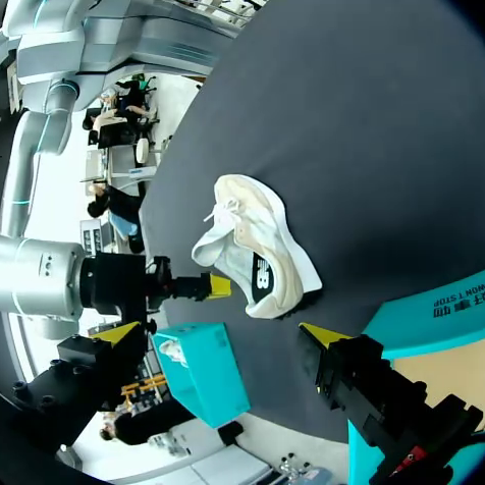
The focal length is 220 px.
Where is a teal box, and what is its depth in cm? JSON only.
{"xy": [209, 387], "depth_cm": 48.5}
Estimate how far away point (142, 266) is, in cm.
23.1
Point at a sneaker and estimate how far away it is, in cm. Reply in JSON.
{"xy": [250, 245], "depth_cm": 30.6}
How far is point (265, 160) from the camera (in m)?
0.380
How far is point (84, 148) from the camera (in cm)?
327.4
